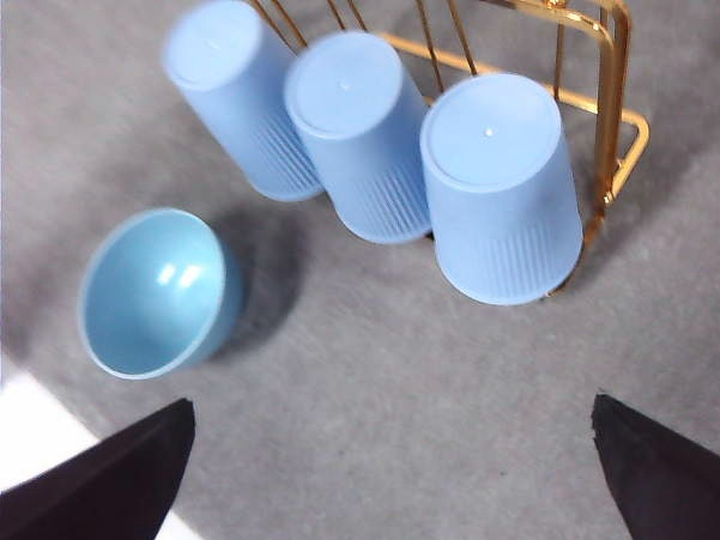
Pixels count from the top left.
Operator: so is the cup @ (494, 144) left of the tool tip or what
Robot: No.
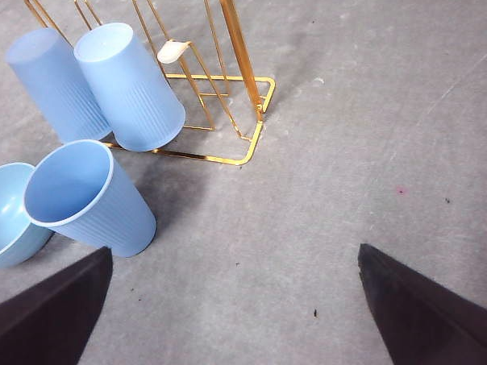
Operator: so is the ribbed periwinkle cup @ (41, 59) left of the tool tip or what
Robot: Yes.
